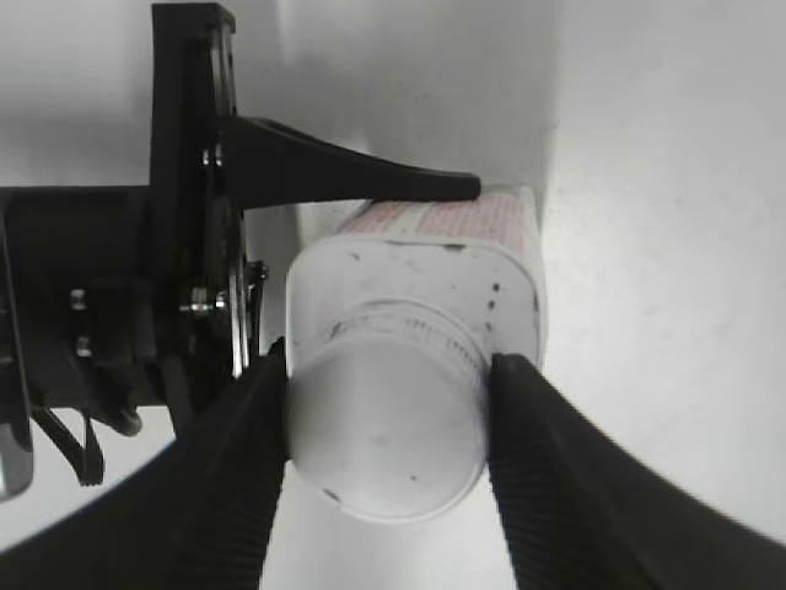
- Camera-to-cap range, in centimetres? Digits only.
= 10.4
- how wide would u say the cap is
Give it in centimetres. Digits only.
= 3.5
